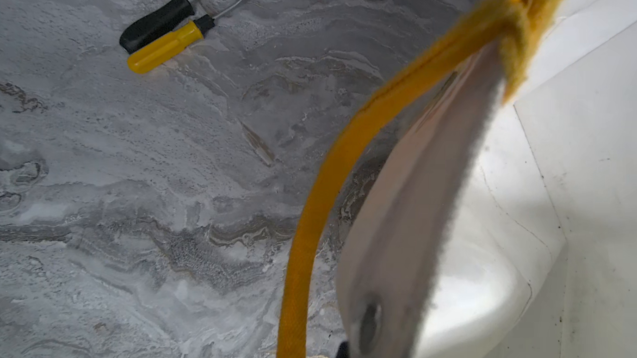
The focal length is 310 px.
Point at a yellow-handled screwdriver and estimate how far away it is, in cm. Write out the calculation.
Position in the image: (165, 46)
Edge pixels: (130, 68), (238, 6)
Span in the image = sqrt((238 - 130)**2 + (68 - 6)**2) = 125 px
True span ~ 12.2 cm
Depth = focal length * true span / span in the image = 310 * 12.2 / 125 = 30.3 cm
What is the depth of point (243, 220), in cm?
29.3
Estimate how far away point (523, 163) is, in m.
0.291
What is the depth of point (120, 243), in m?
0.274
